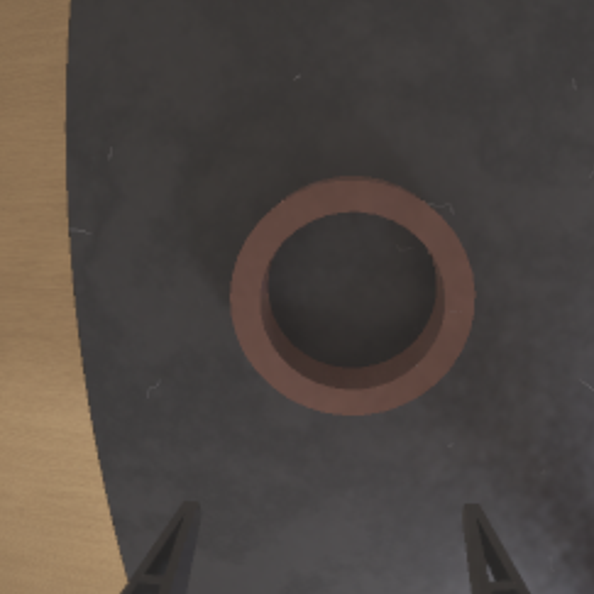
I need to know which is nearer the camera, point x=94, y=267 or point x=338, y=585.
Going with point x=94, y=267.

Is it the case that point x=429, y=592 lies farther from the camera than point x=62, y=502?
No.

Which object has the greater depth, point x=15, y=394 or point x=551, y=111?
My answer is point x=15, y=394.

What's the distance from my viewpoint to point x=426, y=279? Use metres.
Approximately 0.250 metres.

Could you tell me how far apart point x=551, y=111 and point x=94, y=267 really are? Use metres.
Roughly 0.220 metres.

